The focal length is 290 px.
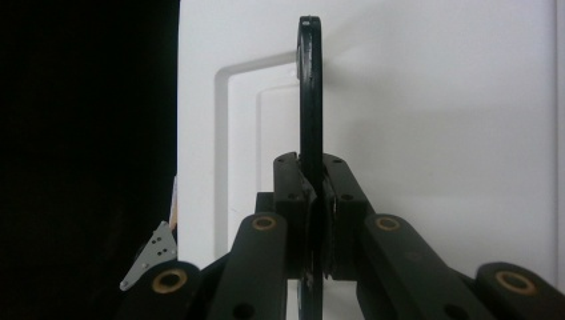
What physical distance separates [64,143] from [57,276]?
0.437 m

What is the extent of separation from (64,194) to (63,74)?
38.0cm

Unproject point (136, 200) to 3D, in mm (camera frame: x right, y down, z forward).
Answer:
(-557, 157, 1105)

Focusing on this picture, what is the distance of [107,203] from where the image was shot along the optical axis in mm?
1027

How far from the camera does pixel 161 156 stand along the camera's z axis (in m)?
1.157

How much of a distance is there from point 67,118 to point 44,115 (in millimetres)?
56

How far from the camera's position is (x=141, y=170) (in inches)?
43.46

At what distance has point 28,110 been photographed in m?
0.849

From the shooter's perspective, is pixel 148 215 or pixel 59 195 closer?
pixel 59 195

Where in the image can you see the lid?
(432, 100)

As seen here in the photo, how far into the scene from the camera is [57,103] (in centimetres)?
89.3

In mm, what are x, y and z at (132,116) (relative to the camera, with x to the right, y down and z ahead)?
(-545, -157, 1053)

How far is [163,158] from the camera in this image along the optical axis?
1161mm

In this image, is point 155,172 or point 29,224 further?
point 155,172

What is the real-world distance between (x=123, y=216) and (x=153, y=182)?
0.166 metres

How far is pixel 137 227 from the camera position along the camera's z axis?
1.121 m

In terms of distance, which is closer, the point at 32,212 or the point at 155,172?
the point at 32,212

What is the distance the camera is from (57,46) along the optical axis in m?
0.882
